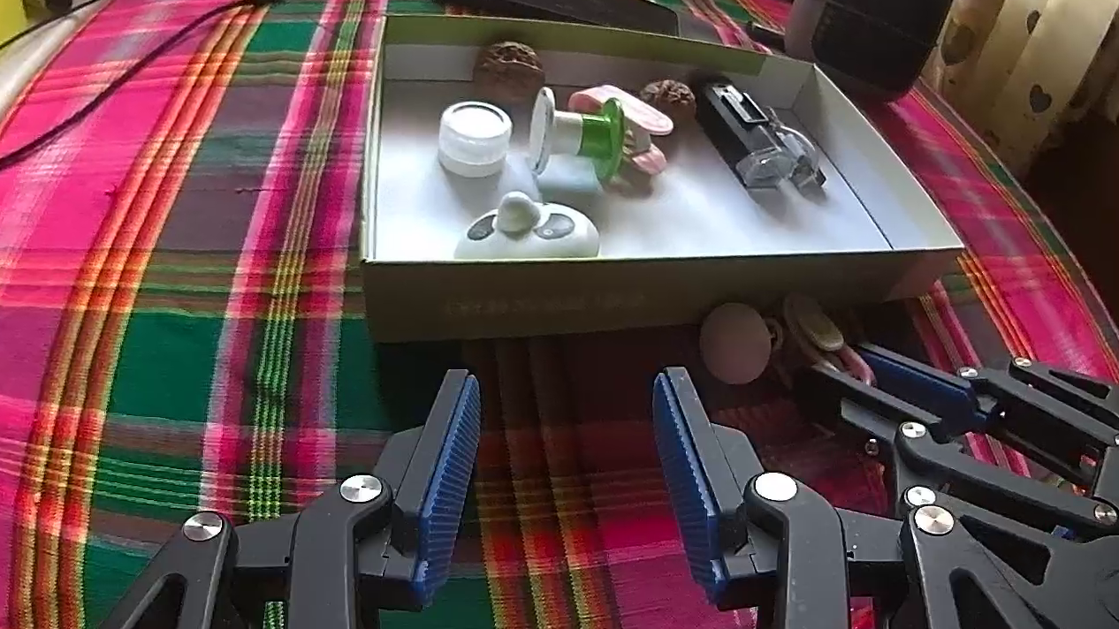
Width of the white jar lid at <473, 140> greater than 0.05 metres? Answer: No
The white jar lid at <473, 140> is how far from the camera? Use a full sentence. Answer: The z-distance from the camera to the white jar lid at <473, 140> is 0.195 metres.
